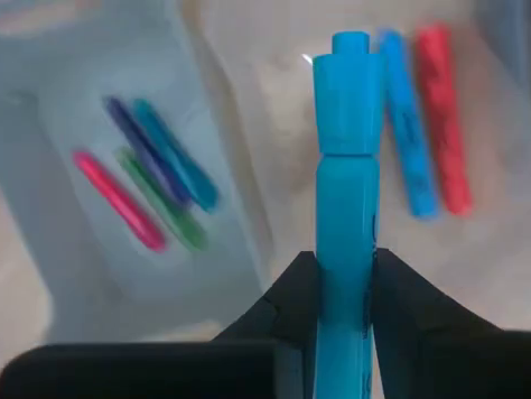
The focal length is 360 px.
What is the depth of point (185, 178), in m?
0.248
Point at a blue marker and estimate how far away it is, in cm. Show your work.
Position in the image: (403, 111)
Opposite edges: (387, 30), (428, 218)
Size in pixels = sqrt((428 - 387)**2 + (218 - 30)**2) = 192 px
Real size ~ 12.0 cm
Depth = focal length * real size / size in pixels = 360 * 12.0 / 192 = 22.5 cm
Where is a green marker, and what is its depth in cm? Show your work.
Position in the image: (179, 220)
Opposite edges: (117, 152), (203, 248)
Size in pixels = sqrt((203 - 117)**2 + (248 - 152)**2) = 129 px
Real size ~ 9.0 cm
Depth = focal length * real size / size in pixels = 360 * 9.0 / 129 = 25.1 cm
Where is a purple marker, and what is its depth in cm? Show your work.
Position in the image: (155, 164)
Opposite edges: (105, 99), (185, 204)
Size in pixels = sqrt((185 - 105)**2 + (204 - 99)**2) = 132 px
Real size ~ 8.8 cm
Depth = focal length * real size / size in pixels = 360 * 8.8 / 132 = 24.0 cm
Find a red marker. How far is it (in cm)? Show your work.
Position in the image: (434, 54)
Opposite edges: (430, 27), (455, 215)
Size in pixels = sqrt((455 - 430)**2 + (215 - 27)**2) = 190 px
Real size ~ 11.9 cm
Depth = focal length * real size / size in pixels = 360 * 11.9 / 190 = 22.5 cm
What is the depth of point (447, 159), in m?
0.232
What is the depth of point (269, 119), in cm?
24.5
